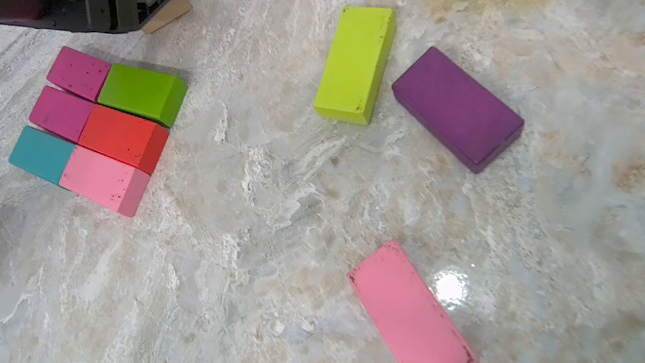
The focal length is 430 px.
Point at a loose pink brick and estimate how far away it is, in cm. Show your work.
Pixel: (413, 319)
Endpoints: (382, 337), (437, 301)
Apparent size = sqrt((437 - 382)^2 + (337 - 301)^2) = 66 px
Real size: about 2.9 cm
Distance = focal length * real size / apparent size = 430 * 2.9 / 66 = 18.9 cm
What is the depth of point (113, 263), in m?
0.280
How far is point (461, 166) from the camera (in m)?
0.217
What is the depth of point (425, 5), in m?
0.249
